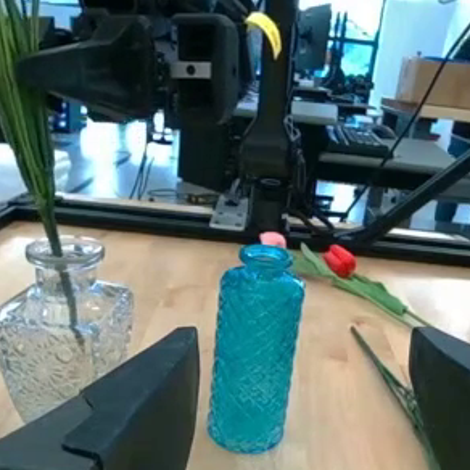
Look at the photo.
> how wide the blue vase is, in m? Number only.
0.050
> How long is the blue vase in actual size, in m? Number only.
0.136
